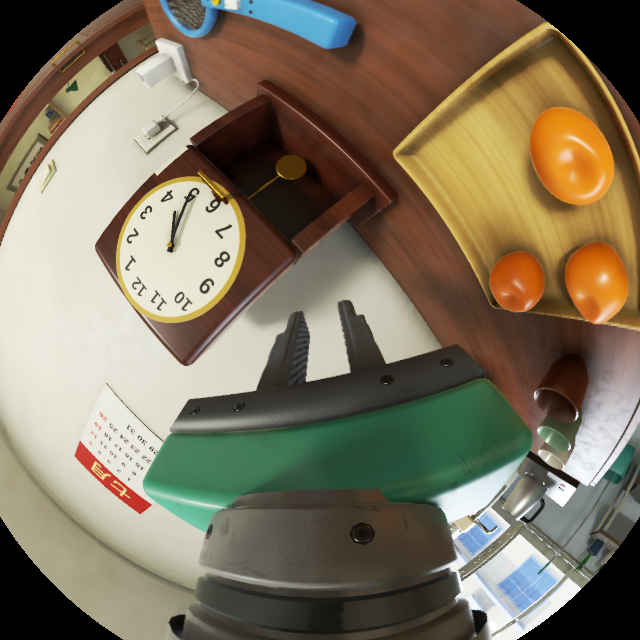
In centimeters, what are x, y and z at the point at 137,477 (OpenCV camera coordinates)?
(-51.5, 44.4, 37.7)

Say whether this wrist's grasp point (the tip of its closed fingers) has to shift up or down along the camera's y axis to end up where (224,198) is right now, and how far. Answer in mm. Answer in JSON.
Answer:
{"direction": "up", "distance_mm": 110}

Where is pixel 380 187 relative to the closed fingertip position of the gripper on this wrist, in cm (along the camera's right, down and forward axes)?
(6.9, -15.6, 4.3)

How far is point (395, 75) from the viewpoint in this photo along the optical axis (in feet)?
0.325

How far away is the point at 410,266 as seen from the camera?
1.141 feet

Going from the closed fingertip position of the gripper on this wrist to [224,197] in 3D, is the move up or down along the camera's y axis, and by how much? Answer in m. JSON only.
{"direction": "up", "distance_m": 0.110}

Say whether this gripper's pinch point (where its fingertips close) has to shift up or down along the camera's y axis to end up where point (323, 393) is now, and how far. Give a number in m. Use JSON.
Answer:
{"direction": "down", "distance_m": 0.024}

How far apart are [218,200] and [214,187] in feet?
0.116

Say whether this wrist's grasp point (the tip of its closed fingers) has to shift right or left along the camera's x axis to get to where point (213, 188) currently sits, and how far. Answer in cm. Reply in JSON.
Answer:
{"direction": "left", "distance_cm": 10.0}

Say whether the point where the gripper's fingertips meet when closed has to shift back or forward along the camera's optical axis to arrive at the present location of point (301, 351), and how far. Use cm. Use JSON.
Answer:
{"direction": "back", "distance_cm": 4.6}

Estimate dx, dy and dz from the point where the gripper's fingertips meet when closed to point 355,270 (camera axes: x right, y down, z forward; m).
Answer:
(0.066, -0.096, 0.243)

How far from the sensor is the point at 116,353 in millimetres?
349

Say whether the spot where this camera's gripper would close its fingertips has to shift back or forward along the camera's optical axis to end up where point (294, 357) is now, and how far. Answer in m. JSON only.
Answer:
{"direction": "back", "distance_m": 0.063}

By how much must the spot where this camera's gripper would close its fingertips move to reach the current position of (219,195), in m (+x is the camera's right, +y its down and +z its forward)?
(-0.094, -0.113, -0.015)

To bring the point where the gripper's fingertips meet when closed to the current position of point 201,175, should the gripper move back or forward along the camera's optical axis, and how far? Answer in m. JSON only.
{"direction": "back", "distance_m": 0.023}

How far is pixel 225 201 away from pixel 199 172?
4.2 centimetres

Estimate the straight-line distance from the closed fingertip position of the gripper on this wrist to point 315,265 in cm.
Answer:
24.9

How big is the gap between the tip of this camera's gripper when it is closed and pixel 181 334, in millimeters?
159

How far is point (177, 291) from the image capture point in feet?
0.689

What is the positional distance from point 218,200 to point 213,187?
0.035 m
